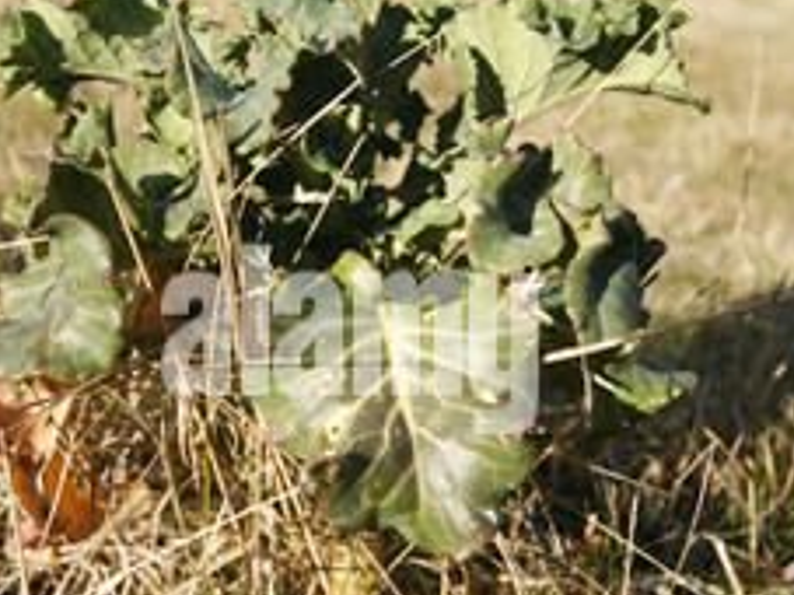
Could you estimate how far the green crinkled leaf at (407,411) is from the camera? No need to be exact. It's about 53 cm away.
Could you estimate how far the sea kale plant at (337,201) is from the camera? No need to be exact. It's about 61 cm away.
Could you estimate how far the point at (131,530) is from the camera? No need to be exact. It's about 76 cm away.
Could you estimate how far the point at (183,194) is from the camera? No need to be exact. It's about 58 cm away.
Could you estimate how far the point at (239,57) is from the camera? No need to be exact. It's about 62 cm away.
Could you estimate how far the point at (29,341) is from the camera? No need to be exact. It's about 53 cm away.
